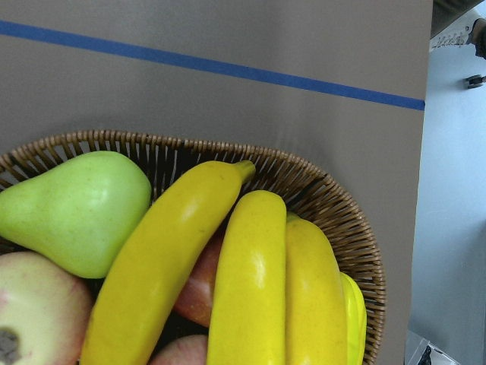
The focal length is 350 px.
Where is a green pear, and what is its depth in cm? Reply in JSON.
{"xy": [74, 213], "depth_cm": 18.6}
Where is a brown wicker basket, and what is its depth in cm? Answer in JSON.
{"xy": [311, 193], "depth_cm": 26.9}
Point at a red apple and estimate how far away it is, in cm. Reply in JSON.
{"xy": [46, 302], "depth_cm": 18.6}
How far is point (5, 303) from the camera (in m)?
0.177
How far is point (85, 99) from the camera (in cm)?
25.8
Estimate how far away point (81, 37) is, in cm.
25.8
